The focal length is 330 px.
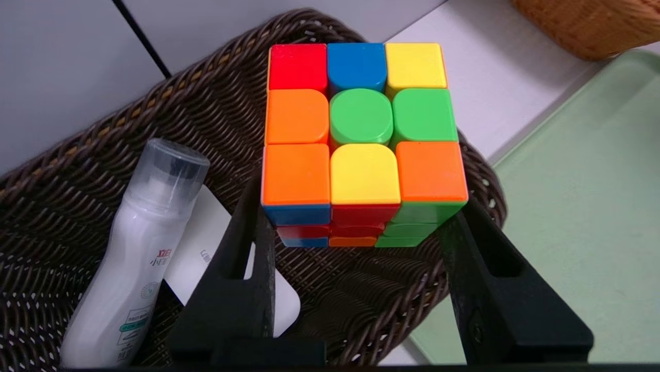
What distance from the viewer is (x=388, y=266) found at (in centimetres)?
21.9

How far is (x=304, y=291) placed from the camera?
25.8 cm

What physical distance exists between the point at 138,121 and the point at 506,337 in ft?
0.693

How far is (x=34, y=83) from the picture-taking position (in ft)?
0.565

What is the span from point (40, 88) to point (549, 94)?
0.411m

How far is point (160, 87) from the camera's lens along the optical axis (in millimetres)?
202

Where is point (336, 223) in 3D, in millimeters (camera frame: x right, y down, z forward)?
(2, 12, 110)

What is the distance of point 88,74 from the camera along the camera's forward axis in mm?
185

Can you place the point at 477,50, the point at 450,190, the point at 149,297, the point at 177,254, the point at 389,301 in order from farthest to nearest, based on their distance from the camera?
the point at 477,50 > the point at 177,254 > the point at 149,297 > the point at 389,301 > the point at 450,190

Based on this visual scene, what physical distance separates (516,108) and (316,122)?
0.993 feet

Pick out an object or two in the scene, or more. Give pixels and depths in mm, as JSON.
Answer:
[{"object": "cube", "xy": [361, 140], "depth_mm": 98}]

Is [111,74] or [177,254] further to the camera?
[177,254]

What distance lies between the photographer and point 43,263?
0.222 metres

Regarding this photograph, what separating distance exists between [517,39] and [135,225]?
401mm

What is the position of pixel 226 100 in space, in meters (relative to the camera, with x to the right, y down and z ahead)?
(-0.072, -0.061, 0.233)

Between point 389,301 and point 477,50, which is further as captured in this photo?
point 477,50

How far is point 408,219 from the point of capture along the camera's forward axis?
107 mm

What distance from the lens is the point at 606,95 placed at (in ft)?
1.086
